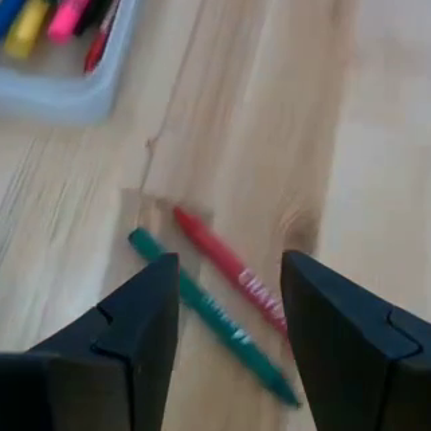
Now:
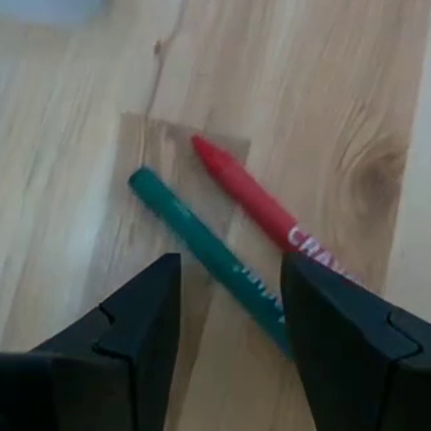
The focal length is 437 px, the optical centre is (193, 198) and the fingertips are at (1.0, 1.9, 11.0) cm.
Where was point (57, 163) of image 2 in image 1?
[73, 224]
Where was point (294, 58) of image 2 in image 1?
[245, 154]
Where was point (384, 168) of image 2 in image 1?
[306, 232]
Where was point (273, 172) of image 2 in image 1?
[230, 233]
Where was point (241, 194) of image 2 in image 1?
[208, 248]
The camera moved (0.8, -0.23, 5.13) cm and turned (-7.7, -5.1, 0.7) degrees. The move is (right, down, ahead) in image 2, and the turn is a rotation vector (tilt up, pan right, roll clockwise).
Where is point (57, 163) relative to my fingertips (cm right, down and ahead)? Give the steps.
In image 1: (73, 224)
Lens distortion: small
With the camera's turn undone = (73, 224) rotated by (7.7, 5.1, -0.7) degrees = (114, 166)
Shift in x = 114 - 57 = 57 px
Pixels from centre = 114 - 193 = -79 px
Depth = (focal length × move right - pixels from centre × move ahead) / shift = (437 × 0.8 - (-79) × 5.13) / 57 = (349.6 - (-405.27)) / 57 = 754.87 / 57 = 13.2 cm
Right of the camera = (x - centre x) × depth / focal length = (57 - 193) × 13.2 / 437 = -4.1 cm
Down from the camera = (y - centre y) × depth / focal length = (163 - 198) × 13.2 / 437 = -1.1 cm
From the fingertips = (right, down, depth) - fingertips = (-4.1, -1.1, 13.2) - (1.0, 1.9, 11.0) = (-5.1, -3.0, 2.2) cm
Between the fingers? no
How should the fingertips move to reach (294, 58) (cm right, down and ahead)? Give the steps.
In image 1: (245, 154)
Lens distortion: small
With the camera's turn undone = (245, 154) rotated by (7.7, 5.1, -0.7) degrees = (286, 91)
Shift in y = 91 - 58 = 33 px
Pixels from centre = 91 - 198 = -107 px
Depth = (focal length × move down - pixels from centre × move ahead) / shift = (437 × (-0.23) - (-107) × 5.13) / 33 = (-100.51 - (-548.91)) / 33 = 448.4 / 33 = 13.6 cm
Right of the camera = (x - centre x) × depth / focal length = (294 - 193) × 13.6 / 437 = 3.1 cm
Down from the camera = (y - centre y) × depth / focal length = (58 - 198) × 13.6 / 437 = -4.4 cm
From the fingertips = (right, down, depth) - fingertips = (3.1, -4.4, 13.6) - (1.0, 1.9, 11.0) = (2.1, -6.3, 2.6) cm
Between the fingers? no
